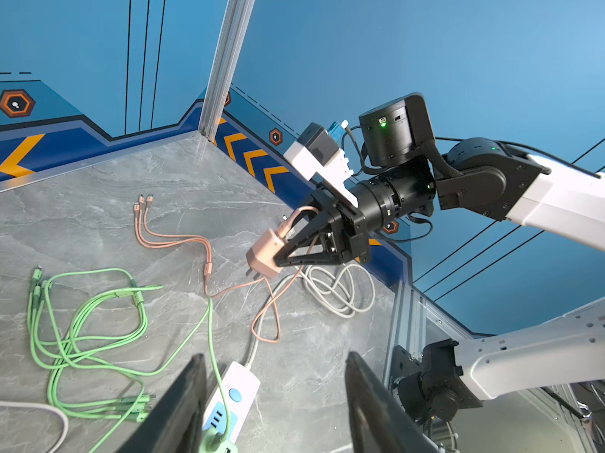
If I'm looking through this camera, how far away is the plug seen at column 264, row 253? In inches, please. 11.4 inches
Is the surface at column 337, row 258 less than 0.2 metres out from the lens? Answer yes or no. No
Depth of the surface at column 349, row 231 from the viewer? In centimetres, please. 29.2 centimetres
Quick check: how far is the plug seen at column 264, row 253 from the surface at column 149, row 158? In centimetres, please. 46.2 centimetres
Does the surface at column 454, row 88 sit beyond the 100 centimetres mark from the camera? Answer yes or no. No
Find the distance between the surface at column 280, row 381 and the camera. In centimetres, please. 41.2 centimetres
